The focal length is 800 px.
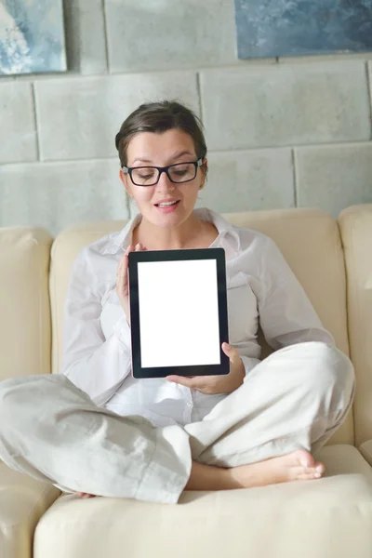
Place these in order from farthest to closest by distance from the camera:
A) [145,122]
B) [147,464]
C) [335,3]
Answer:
[335,3], [145,122], [147,464]

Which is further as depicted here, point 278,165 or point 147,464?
point 278,165

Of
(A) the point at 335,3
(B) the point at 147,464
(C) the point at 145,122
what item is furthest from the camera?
(A) the point at 335,3

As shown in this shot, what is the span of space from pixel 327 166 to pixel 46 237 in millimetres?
795

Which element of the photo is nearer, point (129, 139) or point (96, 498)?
point (96, 498)

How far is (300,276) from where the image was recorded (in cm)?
188

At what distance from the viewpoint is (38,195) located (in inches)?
88.4

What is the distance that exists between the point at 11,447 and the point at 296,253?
2.74ft

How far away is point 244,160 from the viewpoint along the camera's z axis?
221cm

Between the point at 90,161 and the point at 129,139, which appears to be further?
the point at 90,161

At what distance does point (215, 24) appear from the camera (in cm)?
217

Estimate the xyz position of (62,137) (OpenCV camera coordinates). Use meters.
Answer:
(-0.34, -0.39, 2.21)

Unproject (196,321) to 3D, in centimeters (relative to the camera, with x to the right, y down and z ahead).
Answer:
(2, 8, 155)

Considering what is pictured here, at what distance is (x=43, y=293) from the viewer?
6.30 feet

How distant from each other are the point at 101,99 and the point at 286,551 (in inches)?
54.6

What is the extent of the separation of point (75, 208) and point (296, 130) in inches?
25.5

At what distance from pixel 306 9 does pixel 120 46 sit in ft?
1.67

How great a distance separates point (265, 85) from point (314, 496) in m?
1.27

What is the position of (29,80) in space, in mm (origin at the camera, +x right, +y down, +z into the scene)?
(-431, -546, 2203)

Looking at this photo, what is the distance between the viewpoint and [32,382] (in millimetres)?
1438

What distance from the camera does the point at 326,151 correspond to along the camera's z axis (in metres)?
2.20

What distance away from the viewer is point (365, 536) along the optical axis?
122 cm

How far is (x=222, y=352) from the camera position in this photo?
60.5 inches
